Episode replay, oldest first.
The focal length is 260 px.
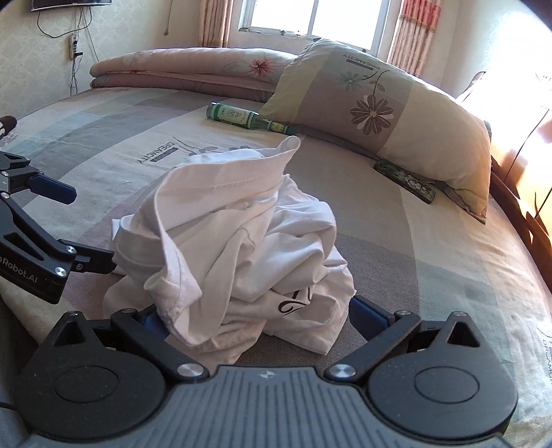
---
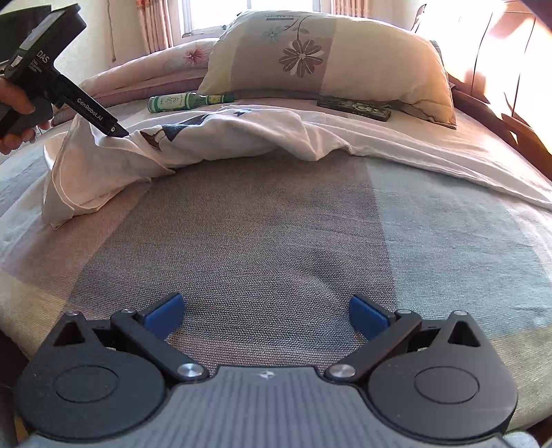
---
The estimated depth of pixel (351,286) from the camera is 159 millimeters.
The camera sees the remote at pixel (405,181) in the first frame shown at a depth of 530 millimeters.
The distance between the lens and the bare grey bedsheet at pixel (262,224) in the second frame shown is 211 millimeters.
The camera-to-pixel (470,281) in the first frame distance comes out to 310 millimeters.
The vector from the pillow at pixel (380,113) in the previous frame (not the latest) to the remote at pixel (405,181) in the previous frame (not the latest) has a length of 179 millimeters.
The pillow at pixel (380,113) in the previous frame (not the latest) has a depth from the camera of 539 millimeters.
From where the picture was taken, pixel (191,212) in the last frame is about 227 millimeters away.
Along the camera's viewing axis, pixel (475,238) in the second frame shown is 176 millimeters out.
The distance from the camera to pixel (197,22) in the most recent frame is 1982 millimeters.
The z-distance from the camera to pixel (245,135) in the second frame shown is 256 millimeters.
